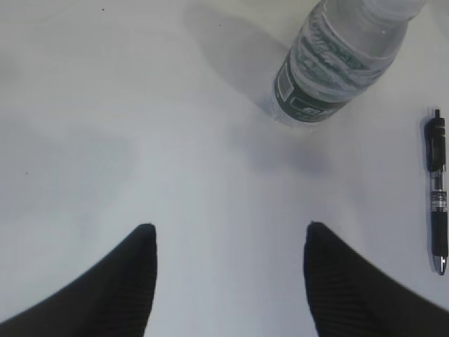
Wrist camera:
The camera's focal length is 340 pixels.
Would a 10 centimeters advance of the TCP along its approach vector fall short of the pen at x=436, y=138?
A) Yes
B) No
A)

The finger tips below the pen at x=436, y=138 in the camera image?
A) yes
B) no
A)

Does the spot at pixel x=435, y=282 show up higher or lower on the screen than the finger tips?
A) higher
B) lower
B)

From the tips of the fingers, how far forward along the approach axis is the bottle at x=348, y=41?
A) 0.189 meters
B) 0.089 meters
B)

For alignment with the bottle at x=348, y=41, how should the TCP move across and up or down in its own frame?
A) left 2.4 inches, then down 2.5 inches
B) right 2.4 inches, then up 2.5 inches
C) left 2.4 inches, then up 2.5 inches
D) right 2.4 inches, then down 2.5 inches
B)

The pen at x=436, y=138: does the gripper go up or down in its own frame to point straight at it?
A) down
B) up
A)

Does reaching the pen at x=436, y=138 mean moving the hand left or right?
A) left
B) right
B)

